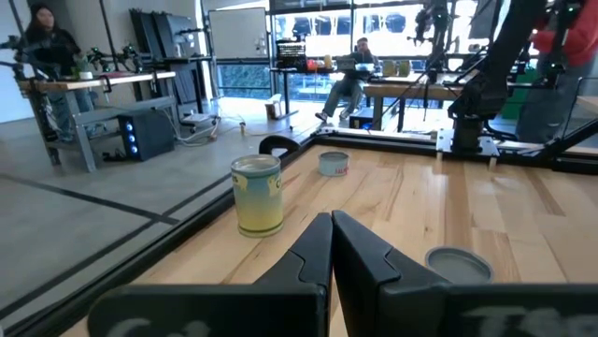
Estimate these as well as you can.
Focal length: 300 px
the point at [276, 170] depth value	0.40 m
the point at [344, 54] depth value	4.23 m
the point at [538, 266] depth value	0.35 m
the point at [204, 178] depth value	2.77 m
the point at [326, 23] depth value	4.34 m
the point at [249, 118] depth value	4.83 m
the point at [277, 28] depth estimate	4.64 m
